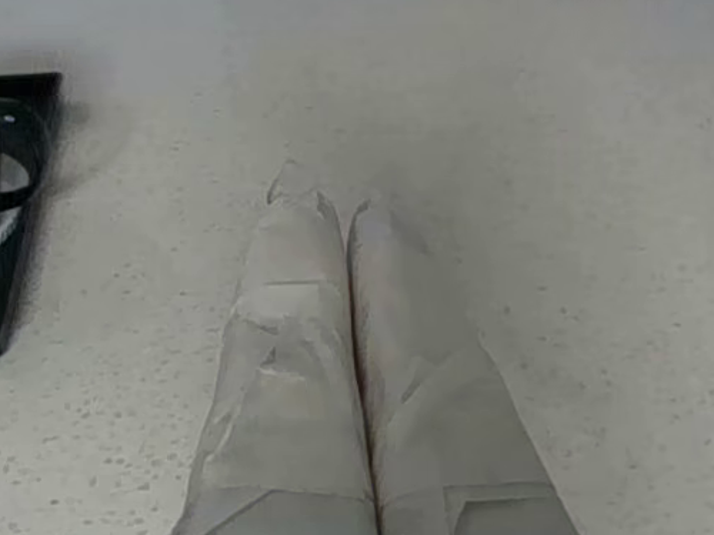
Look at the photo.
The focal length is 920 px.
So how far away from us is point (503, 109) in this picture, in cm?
55.2 cm
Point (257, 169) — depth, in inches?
19.7 in
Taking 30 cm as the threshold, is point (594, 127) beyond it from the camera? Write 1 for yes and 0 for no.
1
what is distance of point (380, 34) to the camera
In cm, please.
61.3 cm
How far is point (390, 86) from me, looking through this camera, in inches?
22.3 in
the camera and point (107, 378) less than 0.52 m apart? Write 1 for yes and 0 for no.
1
